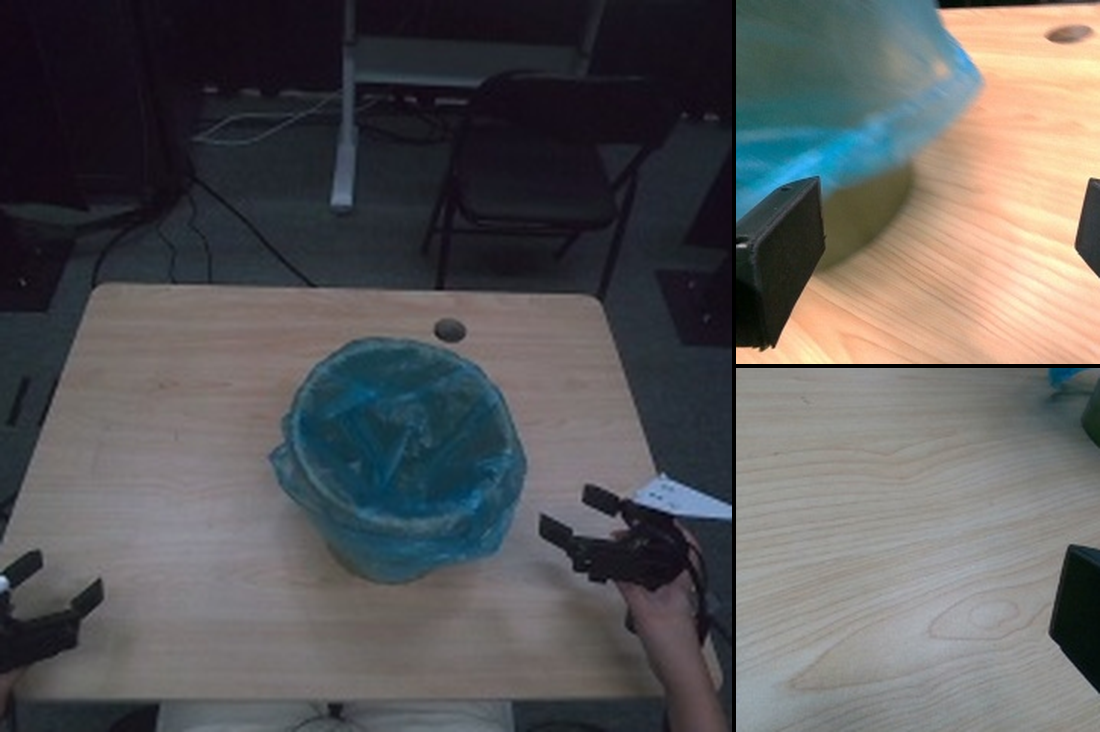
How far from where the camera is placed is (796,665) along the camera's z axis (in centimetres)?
13.6

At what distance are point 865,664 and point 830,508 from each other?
0.280 feet

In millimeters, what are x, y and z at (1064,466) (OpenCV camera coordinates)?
(94, -55, 295)

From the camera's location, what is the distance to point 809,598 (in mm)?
158

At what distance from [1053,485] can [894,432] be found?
4.09 inches

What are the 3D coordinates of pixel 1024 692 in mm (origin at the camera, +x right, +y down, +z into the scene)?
(37, 51, 156)

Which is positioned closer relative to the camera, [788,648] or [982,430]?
[788,648]

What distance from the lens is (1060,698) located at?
6.26 inches

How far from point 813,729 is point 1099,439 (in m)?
0.297

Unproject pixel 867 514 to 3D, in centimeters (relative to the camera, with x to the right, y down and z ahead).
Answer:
(-2.5, -1.7, 20.4)

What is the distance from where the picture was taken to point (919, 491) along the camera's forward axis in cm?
23.1

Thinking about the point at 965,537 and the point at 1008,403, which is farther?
the point at 1008,403

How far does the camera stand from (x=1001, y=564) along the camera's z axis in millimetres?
204

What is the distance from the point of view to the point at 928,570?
18.8cm

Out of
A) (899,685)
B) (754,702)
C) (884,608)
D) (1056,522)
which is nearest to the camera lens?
(754,702)

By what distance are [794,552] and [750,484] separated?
0.052 meters

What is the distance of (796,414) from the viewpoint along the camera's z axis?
0.845 feet

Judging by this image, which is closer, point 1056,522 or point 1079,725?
point 1079,725

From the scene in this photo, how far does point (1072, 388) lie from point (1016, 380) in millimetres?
57

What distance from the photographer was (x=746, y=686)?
4.92 inches

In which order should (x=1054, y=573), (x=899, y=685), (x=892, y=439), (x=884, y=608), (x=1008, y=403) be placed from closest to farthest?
(x=899, y=685) < (x=884, y=608) < (x=1054, y=573) < (x=892, y=439) < (x=1008, y=403)

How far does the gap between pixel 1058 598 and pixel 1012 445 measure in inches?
8.41

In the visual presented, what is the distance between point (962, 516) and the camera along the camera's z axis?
224mm
